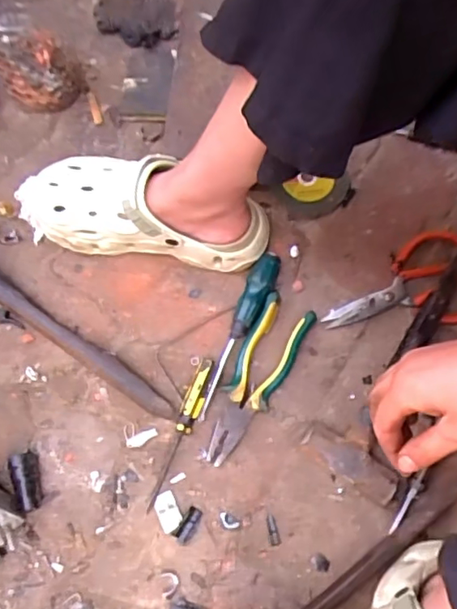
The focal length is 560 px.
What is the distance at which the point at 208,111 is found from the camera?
64.3 cm

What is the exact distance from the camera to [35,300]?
63.3 cm

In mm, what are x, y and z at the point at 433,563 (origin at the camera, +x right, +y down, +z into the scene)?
(192, 242, 529)

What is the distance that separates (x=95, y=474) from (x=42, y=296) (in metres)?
0.203

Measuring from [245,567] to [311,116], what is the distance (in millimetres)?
433

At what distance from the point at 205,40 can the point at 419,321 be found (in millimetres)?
368

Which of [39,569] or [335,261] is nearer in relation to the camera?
[39,569]

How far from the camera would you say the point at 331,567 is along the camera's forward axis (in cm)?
56.8

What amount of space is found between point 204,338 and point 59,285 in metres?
0.175

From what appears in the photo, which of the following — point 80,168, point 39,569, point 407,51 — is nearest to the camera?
point 407,51

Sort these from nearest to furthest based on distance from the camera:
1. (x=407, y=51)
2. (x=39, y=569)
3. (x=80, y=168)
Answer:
(x=407, y=51)
(x=39, y=569)
(x=80, y=168)

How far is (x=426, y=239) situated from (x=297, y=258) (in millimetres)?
157

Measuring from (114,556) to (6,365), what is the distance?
22.8 centimetres

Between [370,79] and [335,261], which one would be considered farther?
[335,261]

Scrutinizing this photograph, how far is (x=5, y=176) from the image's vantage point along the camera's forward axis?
676mm

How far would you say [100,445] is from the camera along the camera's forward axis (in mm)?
594

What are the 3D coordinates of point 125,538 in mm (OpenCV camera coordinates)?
(-103, 232, 570)

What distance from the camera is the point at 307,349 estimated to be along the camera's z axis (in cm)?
62.3

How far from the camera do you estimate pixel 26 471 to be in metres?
0.563

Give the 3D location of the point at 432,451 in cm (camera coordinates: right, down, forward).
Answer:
(13.9, 10.0, 38.4)

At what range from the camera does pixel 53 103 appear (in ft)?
2.233

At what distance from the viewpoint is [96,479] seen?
1.916ft

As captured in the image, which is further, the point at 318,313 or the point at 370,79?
the point at 318,313
